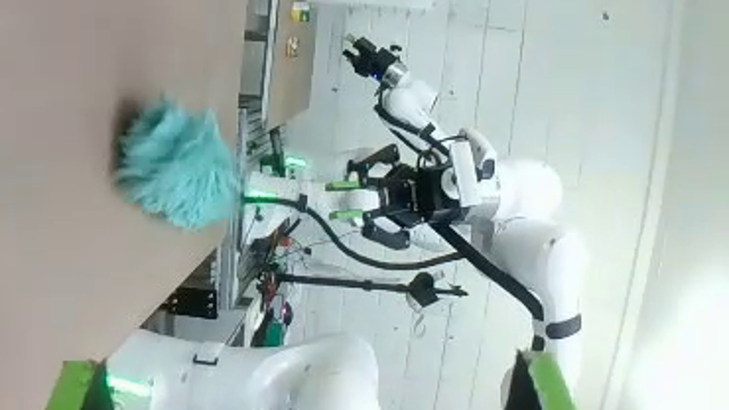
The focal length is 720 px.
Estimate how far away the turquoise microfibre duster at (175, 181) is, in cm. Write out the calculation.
Real size ≈ 10.5 cm
Edge pixels: (165, 219), (195, 114)
Size in the image = sqrt((195 - 165)^2 + (219 - 114)^2) = 109 px
Distance = focal length * real size / size in the image = 720 * 10.5 / 109 = 69.4 cm
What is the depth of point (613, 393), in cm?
299.4
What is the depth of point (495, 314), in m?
2.868
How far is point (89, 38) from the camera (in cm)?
50.9
